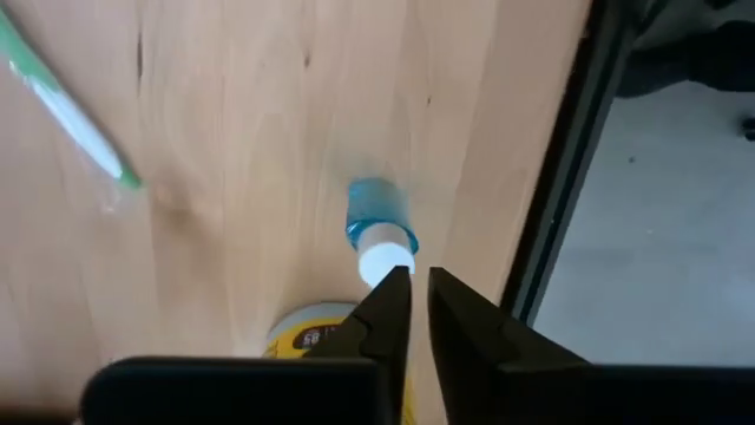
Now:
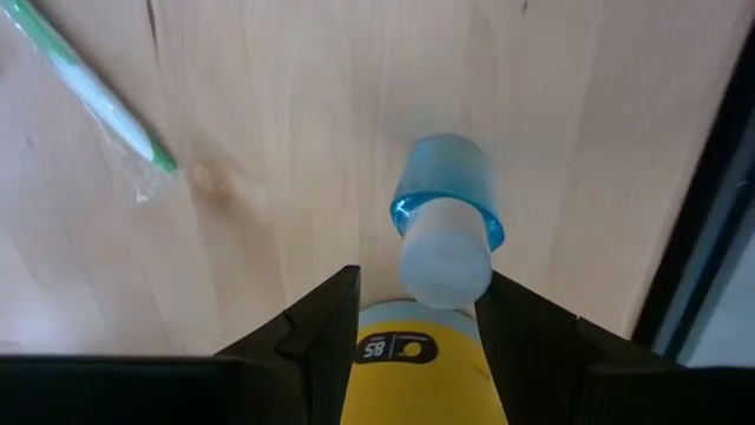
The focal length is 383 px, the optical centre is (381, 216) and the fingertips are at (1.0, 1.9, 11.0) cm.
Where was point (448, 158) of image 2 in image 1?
[382, 196]
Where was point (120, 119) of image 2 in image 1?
[94, 142]
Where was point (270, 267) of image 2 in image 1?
[216, 274]
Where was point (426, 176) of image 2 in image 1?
[369, 208]
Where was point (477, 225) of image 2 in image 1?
[405, 241]
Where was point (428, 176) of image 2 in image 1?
[371, 208]
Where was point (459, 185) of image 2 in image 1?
[392, 215]
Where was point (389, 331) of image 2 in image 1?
[321, 324]
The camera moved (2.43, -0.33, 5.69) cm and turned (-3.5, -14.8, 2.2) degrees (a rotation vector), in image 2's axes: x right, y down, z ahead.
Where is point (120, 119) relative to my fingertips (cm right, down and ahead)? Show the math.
Same point in image 1: (94, 142)
Lens distortion: small
Without the rotation = (94, 142) rotated by (3.5, 14.8, -2.2) degrees = (221, 137)
Disparity in x = 221 − 120 = 101 px
Pixels from centre = 221 − 381 = -160 px
Depth = (focal length × move right − pixels from centre × move ahead) / disparity = (383 × 2.43 − (-160) × 5.69) / 101 = (930.69 − (-910.4)) / 101 = 1841.09 / 101 = 18.2 cm
Right of the camera = (x − centre x) × depth / focal length = (120 − 381) × 18.2 / 383 = -12.4 cm
Down from the camera = (y − centre y) × depth / focal length = (119 − 216) × 18.2 / 383 = -4.6 cm
Offset = (right, down, depth) − fingertips = (-12.4, -4.6, 18.2) − (1.0, 1.9, 11.0) = (-13.4, -6.5, 7.2) cm
If I closed now, would that point be between the fingertips? no
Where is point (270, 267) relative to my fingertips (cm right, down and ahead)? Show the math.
Same point in image 1: (216, 274)
Lens distortion: small
Without the rotation = (216, 274) rotated by (3.5, 14.8, -2.2) degrees = (326, 251)
Disparity in x = 326 − 270 = 56 px
Pixels from centre = 326 − 381 = -55 px
Depth = (focal length × move right − pixels from centre × move ahead) / disparity = (383 × 2.43 − (-55) × 5.69) / 56 = (930.69 − (-312.95)) / 56 = 1243.64 / 56 = 22.2 cm
Right of the camera = (x − centre x) × depth / focal length = (270 − 381) × 22.2 / 383 = -6.4 cm
Down from the camera = (y − centre y) × depth / focal length = (267 − 216) × 22.2 / 383 = 3.0 cm
Offset = (right, down, depth) − fingertips = (-6.4, 3.0, 22.2) − (1.0, 1.9, 11.0) = (-7.4, 1.1, 11.2) cm
If I closed now, would that point be between the fingertips? no
